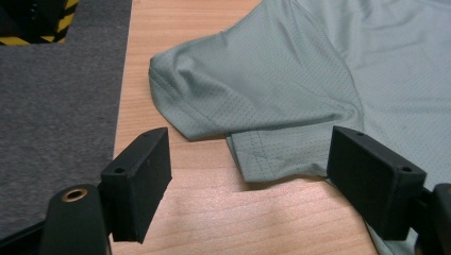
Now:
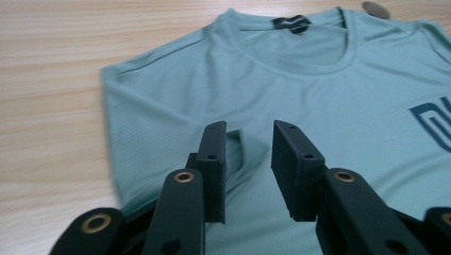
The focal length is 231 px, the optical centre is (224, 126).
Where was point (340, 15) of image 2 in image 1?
out of view
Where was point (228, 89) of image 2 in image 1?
[379, 10]
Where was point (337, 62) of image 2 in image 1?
out of view
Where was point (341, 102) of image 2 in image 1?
out of view
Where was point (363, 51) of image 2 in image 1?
out of view
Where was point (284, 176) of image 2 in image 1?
on the gripper
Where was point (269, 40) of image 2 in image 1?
out of view
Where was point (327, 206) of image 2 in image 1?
on the gripper
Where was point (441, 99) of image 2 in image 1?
out of view
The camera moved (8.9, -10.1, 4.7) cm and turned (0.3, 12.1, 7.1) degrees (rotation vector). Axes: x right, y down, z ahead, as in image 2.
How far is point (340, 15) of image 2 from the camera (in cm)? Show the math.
Match in image 1: out of view, so can't triangulate
Depth by eye: about 31.9 cm
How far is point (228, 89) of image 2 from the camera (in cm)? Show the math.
Match in image 1: (379, 10)
Lens distortion: small
With the camera's turn undone = (379, 10) rotated by (-0.3, -12.1, -7.1) degrees = (303, 9)
Disparity in y = 9 - 89 = -80 px
Pixels from centre = 9 - 126 = -117 px
Depth = (focal length * move down - pixels from centre * move ahead) / disparity = (231 * (-10.1) - (-117) * 4.7) / (-80) = (-2333.1 - (-549.9)) / (-80) = -1783.2 / (-80) = 22.3 cm
